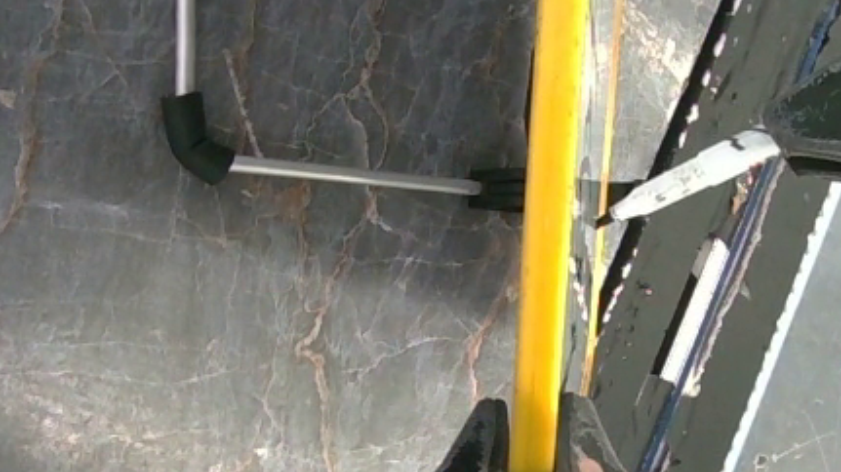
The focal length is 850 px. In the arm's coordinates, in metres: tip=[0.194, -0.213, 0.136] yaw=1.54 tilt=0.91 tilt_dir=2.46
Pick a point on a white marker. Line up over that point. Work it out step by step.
White marker: at (748, 151)
Where the gripper would land: (259, 302)
Offset right in the image ≈ 0.096 m
Offset up in the image ≈ 0.045 m
Image right, in the arm's axes = (cos(yaw), sin(yaw)) = (cos(1.54), sin(1.54)) = (0.031, 1.000)
Image up, in the arm's axes = (-sin(yaw), cos(yaw)) = (-1.000, 0.031)
Move = offset right · image right + offset up · image up = 0.096 · (0.031, 1.000) + 0.045 · (-1.000, 0.031) = (-0.042, 0.097) m
New position = tip + move = (0.194, -0.213) + (-0.042, 0.097) = (0.152, -0.116) m
Length of the move = √((-0.042)² + 0.097²) = 0.106 m
Lined up before the move (within 0.02 m)? 0.106 ≥ 0.02, so no
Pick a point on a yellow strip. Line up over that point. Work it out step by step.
Yellow strip: at (541, 299)
Where the gripper would land: (259, 302)
Offset right in the image ≈ -0.024 m (measured parallel to the ground, though from here the point appears right of the landing spot)
Offset up in the image ≈ 0.029 m
Image right, in the arm's axes = (cos(yaw), sin(yaw)) = (cos(1.54), sin(1.54)) = (0.031, 1.000)
Image up, in the arm's axes = (-sin(yaw), cos(yaw)) = (-1.000, 0.031)
Move = offset right · image right + offset up · image up = -0.024 · (0.031, 1.000) + 0.029 · (-1.000, 0.031) = (-0.030, -0.023) m
New position = tip + move = (0.194, -0.213) + (-0.030, -0.023) = (0.164, -0.236) m
Length of the move = √((-0.030)² + (-0.023)²) = 0.038 m
Lined up before the move (within 0.02 m)? 0.038 ≥ 0.02, so no
